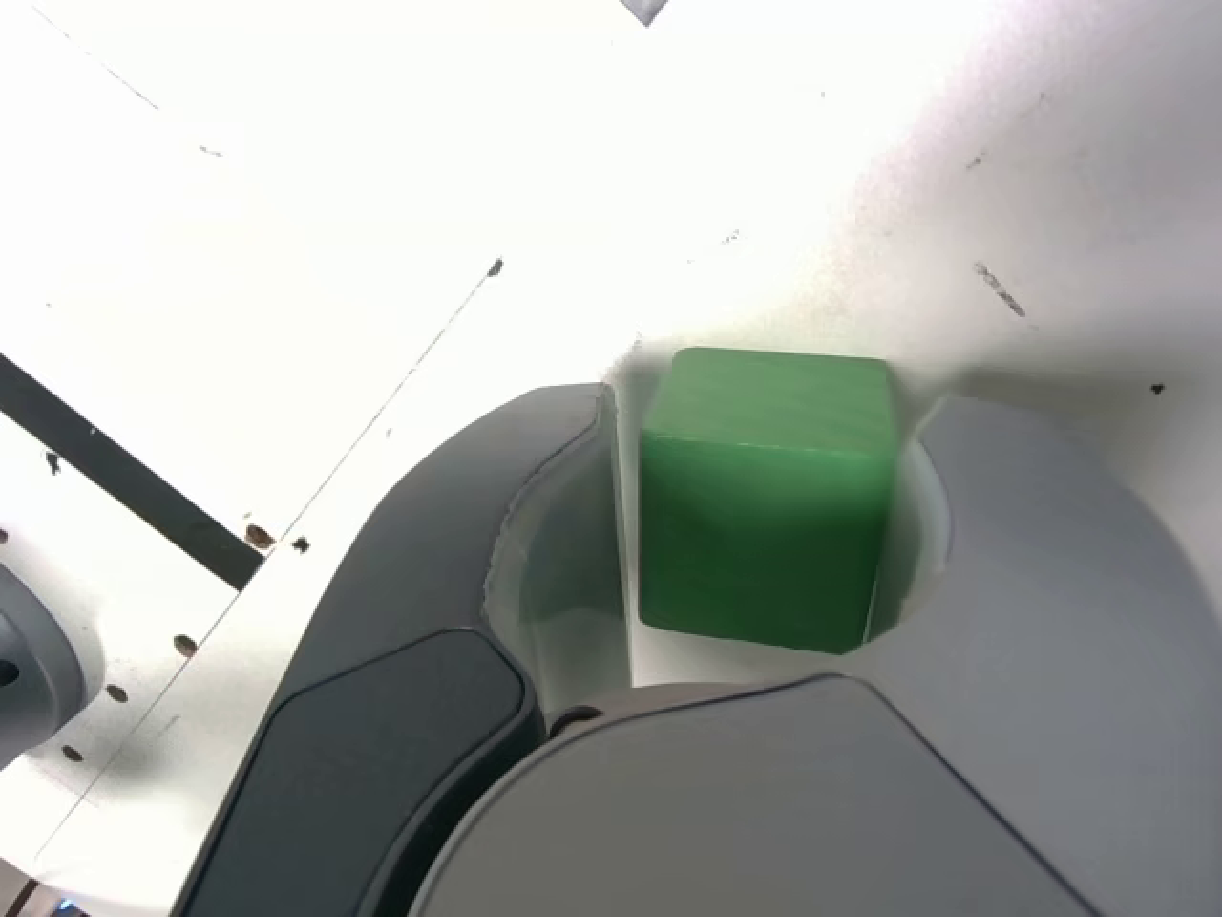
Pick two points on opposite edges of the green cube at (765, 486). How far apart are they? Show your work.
Physical size ≈ 5.4 cm
Edges: (754, 641), (776, 353)
Size in pixels = √((776 − 754)² + (641 − 353)²) = 289 px
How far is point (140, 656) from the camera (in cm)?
25.1
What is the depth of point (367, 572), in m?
0.085
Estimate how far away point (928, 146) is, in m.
0.123
